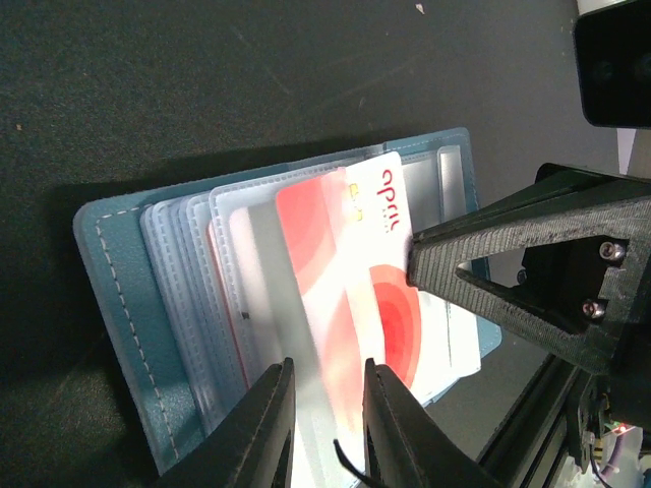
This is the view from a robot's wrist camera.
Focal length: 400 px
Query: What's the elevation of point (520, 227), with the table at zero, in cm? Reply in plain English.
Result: Its height is 4.7 centimeters.
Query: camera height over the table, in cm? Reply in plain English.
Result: It's 9.2 centimeters up.
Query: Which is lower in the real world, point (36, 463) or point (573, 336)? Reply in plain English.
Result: It's point (36, 463).
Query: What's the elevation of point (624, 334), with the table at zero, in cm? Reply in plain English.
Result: Its height is 7.0 centimeters.
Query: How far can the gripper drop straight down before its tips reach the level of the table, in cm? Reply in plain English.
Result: The tips are 2.4 centimeters up.
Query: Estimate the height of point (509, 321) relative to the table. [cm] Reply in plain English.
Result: It's 4.1 centimeters up.
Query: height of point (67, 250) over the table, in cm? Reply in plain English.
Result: Its height is 0.0 centimeters.
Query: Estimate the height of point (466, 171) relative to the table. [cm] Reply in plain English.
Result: Its height is 1.8 centimeters.
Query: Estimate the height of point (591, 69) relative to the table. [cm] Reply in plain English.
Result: It's 5.8 centimeters up.
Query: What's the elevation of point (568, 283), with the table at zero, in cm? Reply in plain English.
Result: It's 5.3 centimeters up.
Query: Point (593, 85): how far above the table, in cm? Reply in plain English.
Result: Its height is 5.9 centimeters.
